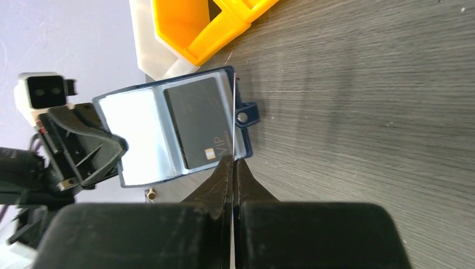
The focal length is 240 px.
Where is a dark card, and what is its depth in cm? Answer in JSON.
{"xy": [193, 98], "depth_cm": 24.0}
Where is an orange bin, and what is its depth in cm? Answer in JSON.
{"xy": [222, 30], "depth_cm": 25.8}
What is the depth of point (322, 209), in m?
0.034
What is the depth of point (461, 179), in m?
0.138
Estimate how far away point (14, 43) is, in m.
0.549
